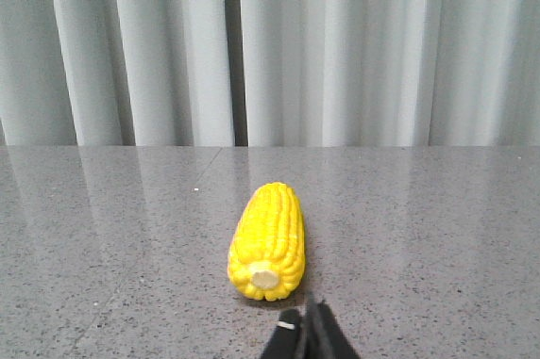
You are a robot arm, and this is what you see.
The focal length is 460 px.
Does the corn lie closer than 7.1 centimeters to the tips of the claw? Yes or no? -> No
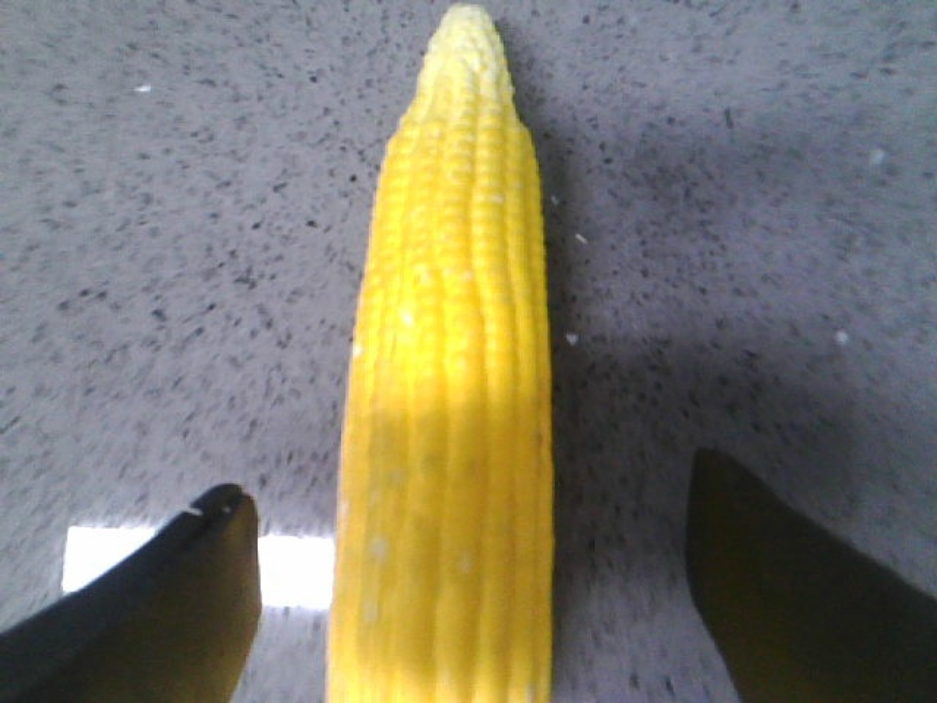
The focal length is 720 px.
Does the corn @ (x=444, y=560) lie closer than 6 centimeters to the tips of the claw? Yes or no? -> Yes
